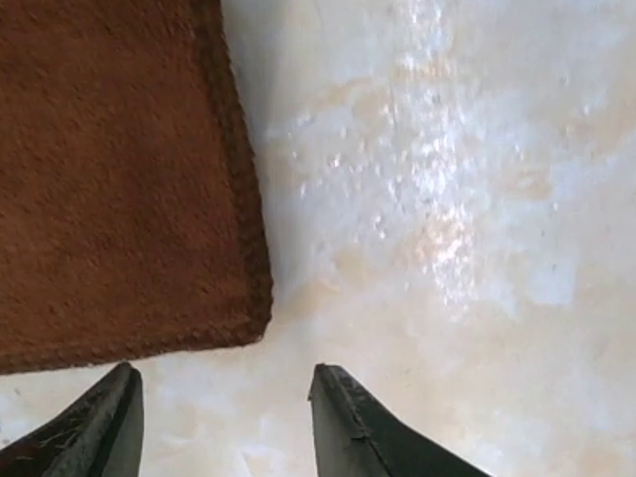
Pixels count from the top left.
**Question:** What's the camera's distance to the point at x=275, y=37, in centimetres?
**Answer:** 15.3 cm.

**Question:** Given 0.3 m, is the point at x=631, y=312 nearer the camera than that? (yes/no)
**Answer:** Yes.

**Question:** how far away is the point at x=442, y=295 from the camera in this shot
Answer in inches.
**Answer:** 7.1 in.

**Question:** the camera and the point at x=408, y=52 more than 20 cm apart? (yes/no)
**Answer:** No.

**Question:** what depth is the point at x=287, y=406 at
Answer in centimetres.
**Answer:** 18.8 cm.

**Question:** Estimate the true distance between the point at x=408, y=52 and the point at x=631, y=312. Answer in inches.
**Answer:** 3.5 in.

